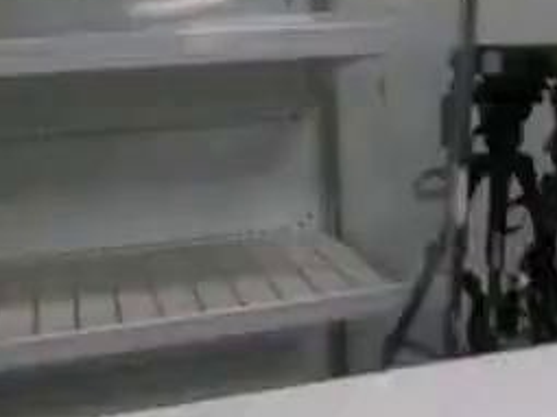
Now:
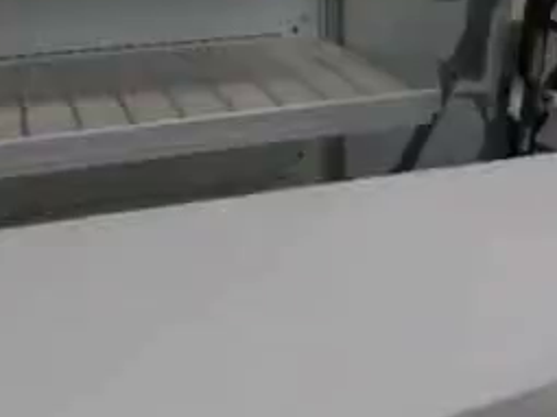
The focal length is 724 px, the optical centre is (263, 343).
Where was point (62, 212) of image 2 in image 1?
[104, 376]
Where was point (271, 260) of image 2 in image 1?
out of view
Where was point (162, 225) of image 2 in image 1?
out of view
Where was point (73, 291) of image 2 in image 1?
out of view
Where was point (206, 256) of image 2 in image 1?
out of view
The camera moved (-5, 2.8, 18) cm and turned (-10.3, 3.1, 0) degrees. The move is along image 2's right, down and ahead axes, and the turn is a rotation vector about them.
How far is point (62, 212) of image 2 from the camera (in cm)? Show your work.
In image 1: (104, 376)
Lens distortion: small
Without the rotation = (104, 376) rotated by (10.3, -3.1, 0) degrees = (61, 245)
Disparity in y = 245 − 212 = 33 px
Pixels from centre = 245 − 343 = -98 px
Depth = (focal length × move down − pixels from centre × move ahead) ÷ disparity = (724 × 2.8 − (-98) × 18) ÷ 33 = (2027.2 − (-1764)) ÷ 33 = 3791.2 ÷ 33 = 114.9 cm
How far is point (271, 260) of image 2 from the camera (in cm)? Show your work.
In image 1: out of view, so can't triangulate
Estimated depth ≈ 38.0 cm
